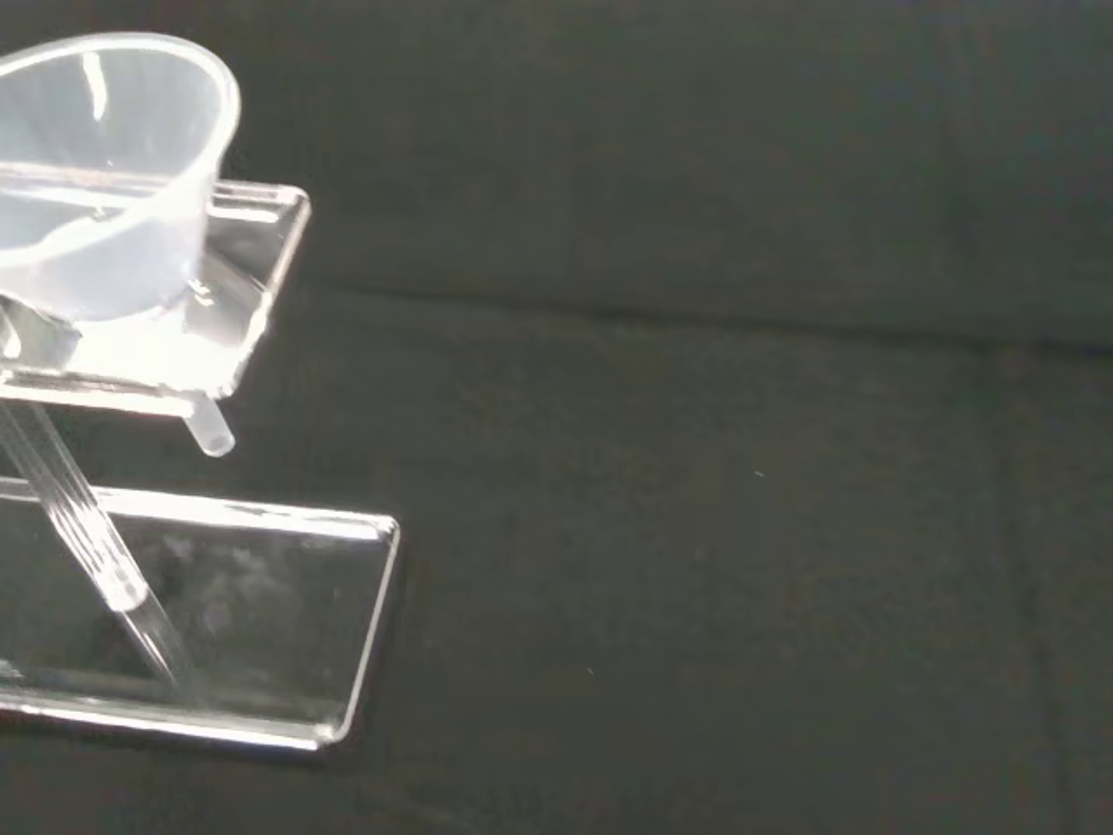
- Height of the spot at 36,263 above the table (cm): 22.1
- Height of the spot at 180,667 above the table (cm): 0.0
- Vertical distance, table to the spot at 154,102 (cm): 21.6
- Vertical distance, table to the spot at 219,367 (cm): 18.6
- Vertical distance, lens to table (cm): 37.8
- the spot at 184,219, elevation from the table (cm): 21.5
